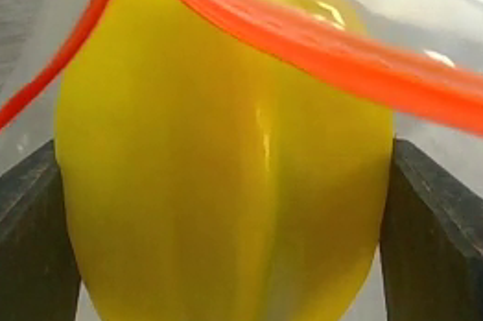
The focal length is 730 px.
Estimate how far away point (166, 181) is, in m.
0.115
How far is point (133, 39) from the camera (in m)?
0.120
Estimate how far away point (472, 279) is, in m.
0.086
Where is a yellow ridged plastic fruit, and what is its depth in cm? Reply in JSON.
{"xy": [227, 178], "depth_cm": 10.9}
